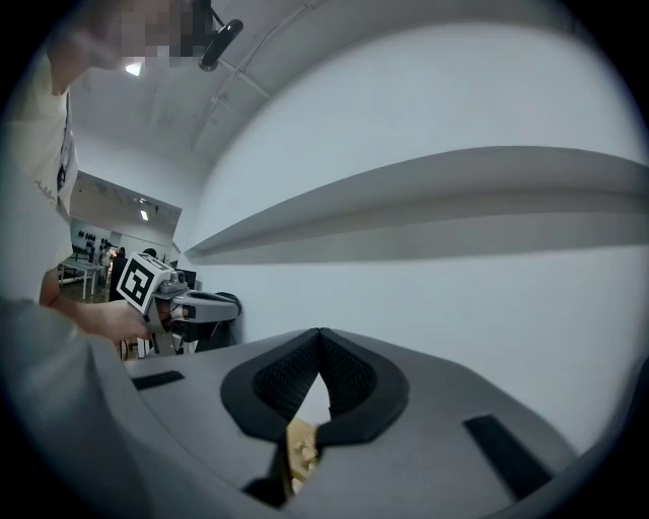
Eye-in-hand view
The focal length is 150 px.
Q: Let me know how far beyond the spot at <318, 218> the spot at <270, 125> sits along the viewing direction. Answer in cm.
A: 20.6 cm
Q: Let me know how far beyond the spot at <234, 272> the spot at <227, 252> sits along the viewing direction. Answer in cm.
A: 13.8 cm
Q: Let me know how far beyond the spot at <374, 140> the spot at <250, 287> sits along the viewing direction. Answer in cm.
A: 45.9 cm
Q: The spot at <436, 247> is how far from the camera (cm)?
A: 32.1 cm
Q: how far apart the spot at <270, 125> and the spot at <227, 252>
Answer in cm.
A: 92.0 cm
